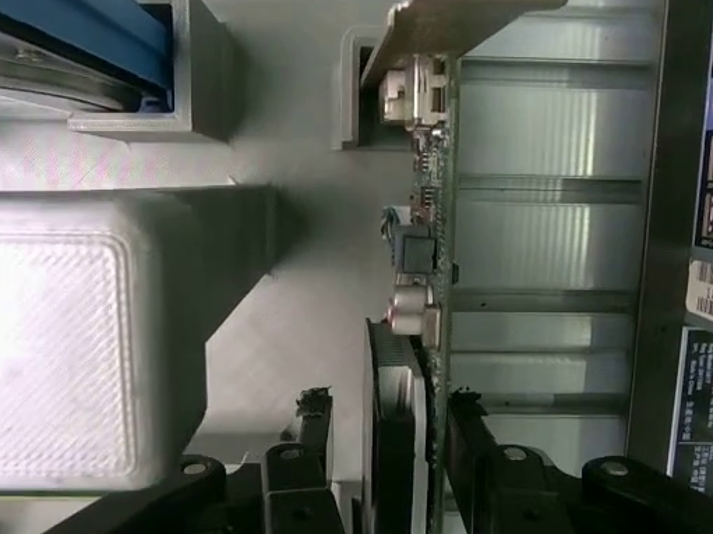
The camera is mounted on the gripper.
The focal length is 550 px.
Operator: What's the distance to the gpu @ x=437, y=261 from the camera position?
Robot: The camera is separated from the gpu @ x=437, y=261 by 0.116 m.
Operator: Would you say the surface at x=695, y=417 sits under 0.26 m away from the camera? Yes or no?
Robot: yes
